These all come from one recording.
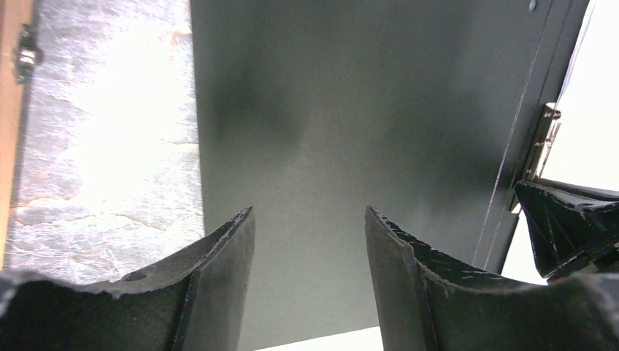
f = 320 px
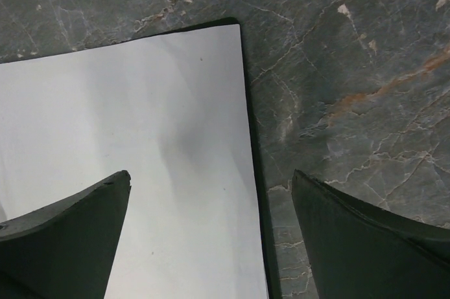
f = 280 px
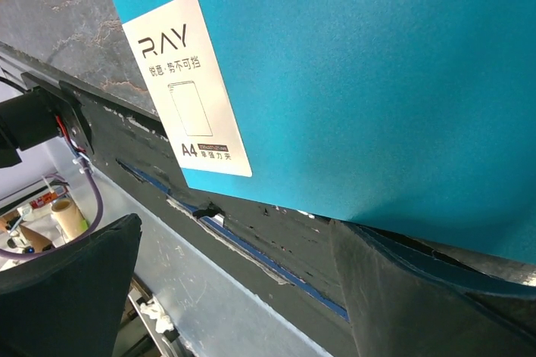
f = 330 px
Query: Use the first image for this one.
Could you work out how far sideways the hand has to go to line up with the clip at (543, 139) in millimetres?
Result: Right 194 millimeters
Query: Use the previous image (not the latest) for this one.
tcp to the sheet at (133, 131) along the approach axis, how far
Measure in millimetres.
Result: Approximately 42 millimeters
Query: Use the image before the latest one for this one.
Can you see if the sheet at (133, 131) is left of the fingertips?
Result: Yes
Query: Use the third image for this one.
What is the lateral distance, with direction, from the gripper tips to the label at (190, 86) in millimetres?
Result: Left 20 millimeters
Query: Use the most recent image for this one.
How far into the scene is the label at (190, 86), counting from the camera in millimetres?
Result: Approximately 153 millimeters
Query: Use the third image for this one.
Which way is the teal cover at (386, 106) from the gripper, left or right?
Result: Right
